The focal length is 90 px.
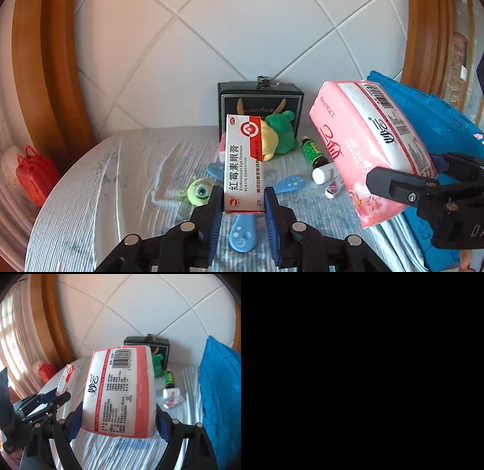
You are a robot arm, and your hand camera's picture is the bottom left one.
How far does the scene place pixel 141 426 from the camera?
0.077 meters

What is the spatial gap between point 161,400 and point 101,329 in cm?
63.2

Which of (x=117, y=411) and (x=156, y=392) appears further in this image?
(x=156, y=392)

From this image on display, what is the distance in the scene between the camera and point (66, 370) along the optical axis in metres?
0.170

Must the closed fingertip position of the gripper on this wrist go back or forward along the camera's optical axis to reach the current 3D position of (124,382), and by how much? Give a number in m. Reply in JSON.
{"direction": "back", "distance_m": 0.033}

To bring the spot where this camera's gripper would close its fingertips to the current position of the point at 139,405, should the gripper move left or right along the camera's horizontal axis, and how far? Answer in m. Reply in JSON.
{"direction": "right", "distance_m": 0.019}

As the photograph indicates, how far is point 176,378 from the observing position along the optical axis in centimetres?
48.1

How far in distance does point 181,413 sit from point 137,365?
0.380 meters

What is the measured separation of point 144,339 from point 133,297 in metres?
0.299

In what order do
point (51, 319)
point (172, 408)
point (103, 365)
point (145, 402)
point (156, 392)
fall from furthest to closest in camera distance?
point (51, 319), point (156, 392), point (172, 408), point (103, 365), point (145, 402)

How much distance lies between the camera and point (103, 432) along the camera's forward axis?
8.1cm

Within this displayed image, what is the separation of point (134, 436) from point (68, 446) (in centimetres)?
6.0

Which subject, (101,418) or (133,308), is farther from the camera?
(133,308)

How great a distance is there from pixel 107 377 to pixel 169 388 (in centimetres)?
38.9

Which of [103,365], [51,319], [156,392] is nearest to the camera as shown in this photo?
[103,365]

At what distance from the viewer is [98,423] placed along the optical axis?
0.278 ft

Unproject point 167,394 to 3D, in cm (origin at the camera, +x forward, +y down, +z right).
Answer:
(37.4, 8.0, 21.9)

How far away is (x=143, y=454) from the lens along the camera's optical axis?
231 millimetres

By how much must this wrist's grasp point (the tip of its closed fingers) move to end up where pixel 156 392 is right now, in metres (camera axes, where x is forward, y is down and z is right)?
(0.309, 0.041, 0.192)

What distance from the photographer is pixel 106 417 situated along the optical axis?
0.085 metres

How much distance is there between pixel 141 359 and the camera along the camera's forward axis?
0.349 feet

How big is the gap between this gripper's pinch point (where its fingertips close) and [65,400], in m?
0.102

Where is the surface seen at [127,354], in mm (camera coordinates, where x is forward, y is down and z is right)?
(112, -28, 11)

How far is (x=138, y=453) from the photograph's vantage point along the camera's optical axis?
23.7cm

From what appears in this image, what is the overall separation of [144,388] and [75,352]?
96.6cm

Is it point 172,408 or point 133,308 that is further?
point 133,308

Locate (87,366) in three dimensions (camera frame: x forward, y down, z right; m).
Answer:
(0.706, -0.085, -0.247)
